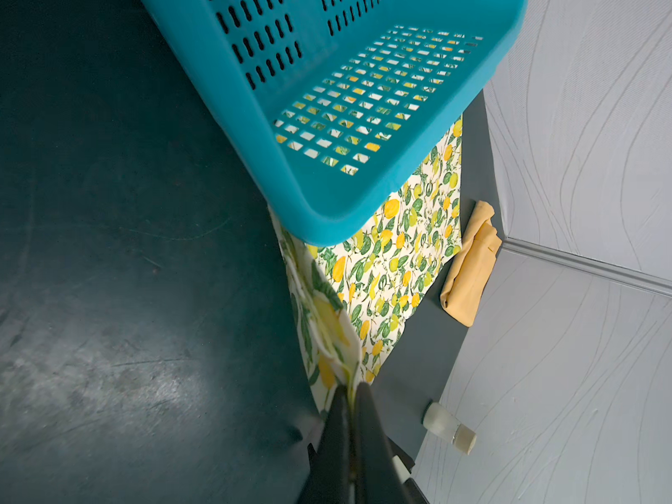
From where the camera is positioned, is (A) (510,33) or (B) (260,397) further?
(B) (260,397)

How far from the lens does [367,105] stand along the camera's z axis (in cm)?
18.1

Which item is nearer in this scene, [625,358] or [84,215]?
[84,215]

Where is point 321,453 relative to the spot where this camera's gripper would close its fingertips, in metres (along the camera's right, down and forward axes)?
(-0.007, -0.004, -0.028)

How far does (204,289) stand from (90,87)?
11.9 cm

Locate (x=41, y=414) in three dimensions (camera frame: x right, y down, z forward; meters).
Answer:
(-0.155, 0.080, 0.159)

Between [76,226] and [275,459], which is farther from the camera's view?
[275,459]

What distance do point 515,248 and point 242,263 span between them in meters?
0.84

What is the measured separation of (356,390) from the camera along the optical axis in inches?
3.50

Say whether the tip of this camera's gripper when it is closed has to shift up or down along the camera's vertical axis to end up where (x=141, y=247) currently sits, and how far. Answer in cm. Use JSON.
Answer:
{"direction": "up", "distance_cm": 5.1}

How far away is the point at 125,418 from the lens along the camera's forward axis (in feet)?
0.62

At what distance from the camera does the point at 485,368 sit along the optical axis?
0.74 metres

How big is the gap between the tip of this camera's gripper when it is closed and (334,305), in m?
0.03

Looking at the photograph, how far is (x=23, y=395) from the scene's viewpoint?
0.15m

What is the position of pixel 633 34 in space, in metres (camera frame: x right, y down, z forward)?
(0.339, -0.231, 0.298)

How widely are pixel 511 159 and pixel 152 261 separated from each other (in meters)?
0.63

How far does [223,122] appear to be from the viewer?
0.320ft

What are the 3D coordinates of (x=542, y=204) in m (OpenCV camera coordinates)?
(0.470, -0.102, 0.620)

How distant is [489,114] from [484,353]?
0.57 m

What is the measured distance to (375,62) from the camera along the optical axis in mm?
203

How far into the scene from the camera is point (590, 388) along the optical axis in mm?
633

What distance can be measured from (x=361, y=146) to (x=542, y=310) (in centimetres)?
80.9

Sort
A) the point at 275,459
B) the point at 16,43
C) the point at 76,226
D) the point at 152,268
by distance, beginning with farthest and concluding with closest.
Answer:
the point at 275,459
the point at 152,268
the point at 76,226
the point at 16,43

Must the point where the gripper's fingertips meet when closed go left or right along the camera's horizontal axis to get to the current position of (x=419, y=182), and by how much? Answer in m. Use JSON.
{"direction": "right", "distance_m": 0.102}

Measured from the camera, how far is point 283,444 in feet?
1.02

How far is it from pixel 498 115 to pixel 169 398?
58.5 cm

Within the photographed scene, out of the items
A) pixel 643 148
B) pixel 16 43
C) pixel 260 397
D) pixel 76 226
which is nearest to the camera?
pixel 16 43
